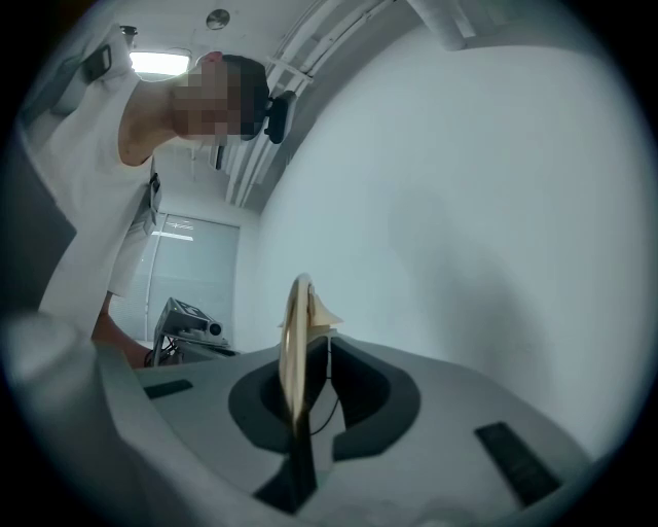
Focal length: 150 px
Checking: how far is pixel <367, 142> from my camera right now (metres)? I'd say 0.655 metres.
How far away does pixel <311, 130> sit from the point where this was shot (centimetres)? The camera is 131.5 centimetres from pixel <311, 130>.
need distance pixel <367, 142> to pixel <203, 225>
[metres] About 2.315 metres, straight-line.
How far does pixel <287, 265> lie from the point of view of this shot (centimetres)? Maybe 116.7 centimetres.
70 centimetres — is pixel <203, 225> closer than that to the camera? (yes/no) No.
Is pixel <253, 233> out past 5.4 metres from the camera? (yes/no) No.
